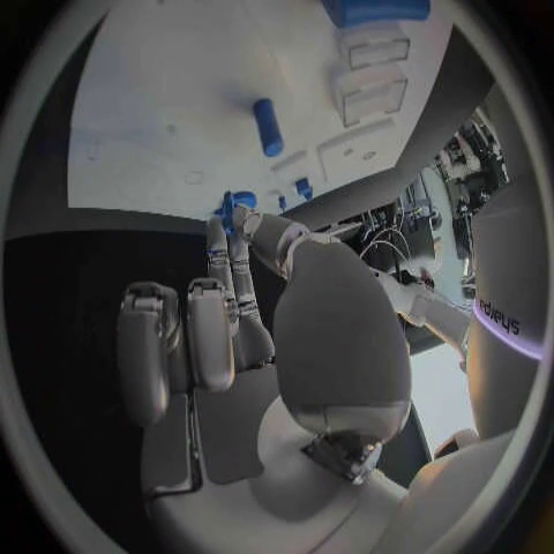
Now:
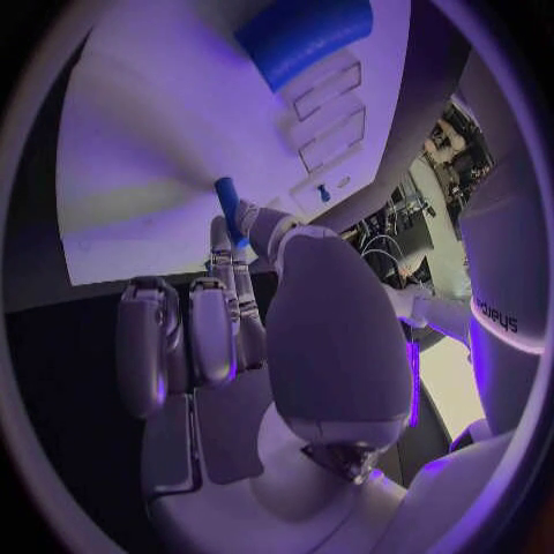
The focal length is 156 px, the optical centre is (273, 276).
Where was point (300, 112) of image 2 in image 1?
[352, 61]
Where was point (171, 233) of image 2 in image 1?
[191, 158]
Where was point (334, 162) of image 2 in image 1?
[366, 128]
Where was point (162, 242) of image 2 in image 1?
[178, 168]
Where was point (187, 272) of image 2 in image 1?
[195, 218]
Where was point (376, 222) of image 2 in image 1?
[385, 217]
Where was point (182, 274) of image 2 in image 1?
[190, 218]
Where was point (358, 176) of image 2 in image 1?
[382, 154]
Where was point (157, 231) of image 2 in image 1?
[178, 150]
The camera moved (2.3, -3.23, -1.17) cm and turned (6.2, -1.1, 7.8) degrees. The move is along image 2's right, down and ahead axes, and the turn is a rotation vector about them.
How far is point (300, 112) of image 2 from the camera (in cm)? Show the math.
Match in image 1: (352, 61)
Lens distortion: too large to triangulate
Depth by eye ~ 8.7 cm
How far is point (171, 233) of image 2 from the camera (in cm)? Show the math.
Match in image 1: (191, 158)
Lens distortion: too large to triangulate
Depth by eye ~ 15.4 cm
